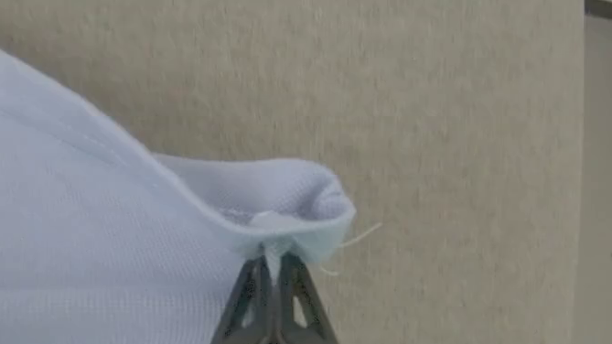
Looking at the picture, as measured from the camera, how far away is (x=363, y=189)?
0.720 ft

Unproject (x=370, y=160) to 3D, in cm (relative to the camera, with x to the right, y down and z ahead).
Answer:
(3.1, -0.5, 22.3)

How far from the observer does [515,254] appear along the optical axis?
9.39 inches

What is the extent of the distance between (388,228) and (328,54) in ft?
0.293

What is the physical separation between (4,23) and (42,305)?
120 mm

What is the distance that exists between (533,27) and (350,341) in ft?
0.673

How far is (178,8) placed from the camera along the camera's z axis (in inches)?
8.20

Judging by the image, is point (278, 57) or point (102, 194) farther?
point (278, 57)

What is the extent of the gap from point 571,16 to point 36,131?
0.974ft

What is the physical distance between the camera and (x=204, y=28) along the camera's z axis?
210 millimetres

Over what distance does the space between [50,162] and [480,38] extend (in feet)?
0.731

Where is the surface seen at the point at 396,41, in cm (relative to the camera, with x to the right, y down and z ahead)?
(4.6, -6.6, 24.0)

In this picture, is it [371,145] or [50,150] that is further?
[371,145]

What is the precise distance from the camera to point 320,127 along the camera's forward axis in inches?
8.57

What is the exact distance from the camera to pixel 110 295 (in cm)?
16.7

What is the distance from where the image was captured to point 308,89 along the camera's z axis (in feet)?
0.720

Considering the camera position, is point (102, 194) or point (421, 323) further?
point (421, 323)

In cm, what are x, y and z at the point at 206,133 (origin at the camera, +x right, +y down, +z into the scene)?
(-4.5, -1.7, 20.1)

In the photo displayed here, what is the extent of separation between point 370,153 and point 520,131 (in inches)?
3.58

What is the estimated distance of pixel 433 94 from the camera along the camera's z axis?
0.789 feet

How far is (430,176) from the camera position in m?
0.232
